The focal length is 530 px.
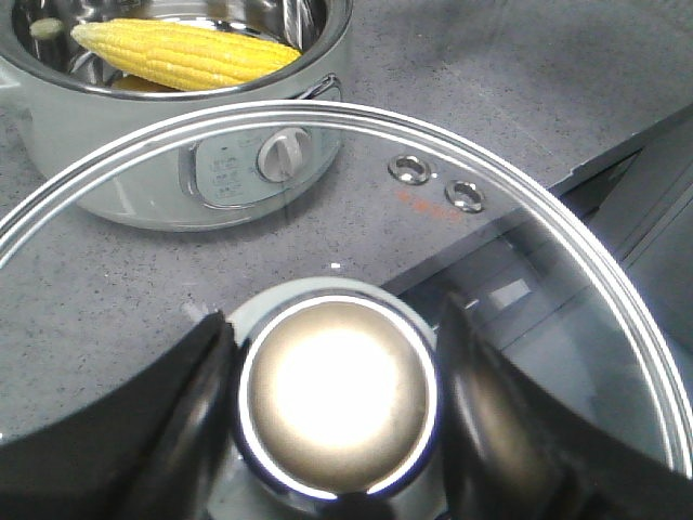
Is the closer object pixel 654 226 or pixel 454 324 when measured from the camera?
pixel 454 324

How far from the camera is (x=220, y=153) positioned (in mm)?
319

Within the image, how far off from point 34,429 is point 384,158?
0.318 m

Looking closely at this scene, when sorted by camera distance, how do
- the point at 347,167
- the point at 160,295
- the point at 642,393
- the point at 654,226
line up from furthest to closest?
the point at 654,226
the point at 347,167
the point at 160,295
the point at 642,393

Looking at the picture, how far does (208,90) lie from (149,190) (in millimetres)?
82

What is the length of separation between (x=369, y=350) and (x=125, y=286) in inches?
11.93

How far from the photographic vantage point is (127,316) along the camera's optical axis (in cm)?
35.3

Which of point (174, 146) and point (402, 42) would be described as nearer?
point (174, 146)

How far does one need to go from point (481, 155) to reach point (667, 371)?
0.097 metres

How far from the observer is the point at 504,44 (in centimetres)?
59.6

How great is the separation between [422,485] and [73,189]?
14.1 cm

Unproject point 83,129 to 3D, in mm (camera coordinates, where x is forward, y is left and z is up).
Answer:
(307, 151, 61)

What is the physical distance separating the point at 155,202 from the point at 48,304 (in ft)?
0.327

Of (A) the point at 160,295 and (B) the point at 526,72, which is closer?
(A) the point at 160,295

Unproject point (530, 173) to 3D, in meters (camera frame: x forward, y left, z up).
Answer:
(0.474, -0.163, 0.055)

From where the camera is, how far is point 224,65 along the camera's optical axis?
38.5 cm

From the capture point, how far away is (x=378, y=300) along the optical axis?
0.115m

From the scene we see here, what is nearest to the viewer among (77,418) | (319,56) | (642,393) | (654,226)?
(77,418)

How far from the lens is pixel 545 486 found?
0.237 feet

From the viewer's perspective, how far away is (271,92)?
312 millimetres

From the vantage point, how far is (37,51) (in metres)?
0.374

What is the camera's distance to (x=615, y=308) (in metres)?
0.178

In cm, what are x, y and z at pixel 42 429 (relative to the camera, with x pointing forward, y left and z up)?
(7.1, 4.1, -2.6)
